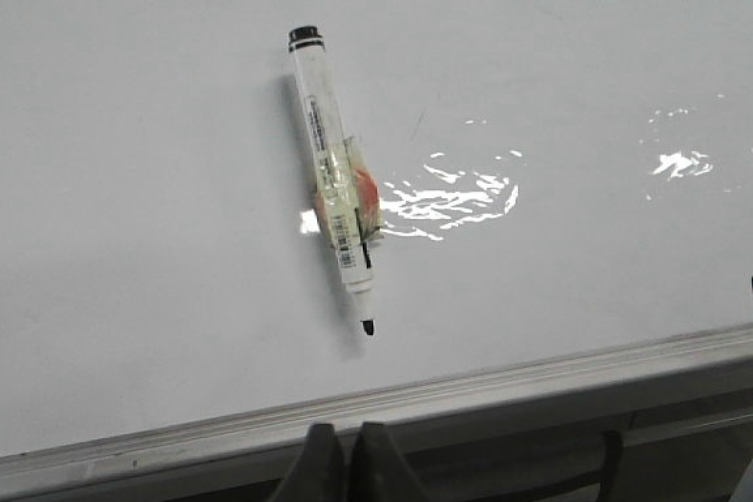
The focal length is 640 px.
Operator: The marker is how far from the camera? In cm, please. Roughly is fine. Number only.
Robot: 28
Operator: Check the length of the marker. In cm, please. Roughly is fine. Number only.
Robot: 14
